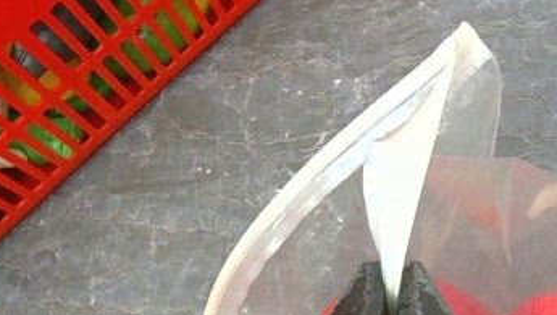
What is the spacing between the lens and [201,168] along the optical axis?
46.2 centimetres

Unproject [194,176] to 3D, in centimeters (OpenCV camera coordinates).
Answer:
(-5.1, 1.3, 46.1)

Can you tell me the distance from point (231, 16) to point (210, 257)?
18.0 cm

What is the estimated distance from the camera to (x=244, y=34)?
0.515 meters

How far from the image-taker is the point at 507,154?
379mm

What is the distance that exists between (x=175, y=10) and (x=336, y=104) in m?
0.123

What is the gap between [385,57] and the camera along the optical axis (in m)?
0.452

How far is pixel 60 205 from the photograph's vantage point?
19.43 inches

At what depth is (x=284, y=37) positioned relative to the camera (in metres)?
0.496

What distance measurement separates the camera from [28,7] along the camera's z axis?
1.345 ft

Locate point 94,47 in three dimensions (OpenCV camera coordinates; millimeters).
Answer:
(-111, -68, 464)

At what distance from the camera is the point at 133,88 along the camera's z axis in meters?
0.497

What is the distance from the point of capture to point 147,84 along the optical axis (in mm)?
493

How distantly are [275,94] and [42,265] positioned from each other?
0.603 feet

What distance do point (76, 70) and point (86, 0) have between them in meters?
0.042

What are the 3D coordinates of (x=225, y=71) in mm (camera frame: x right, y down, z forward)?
(-34, -59, 502)
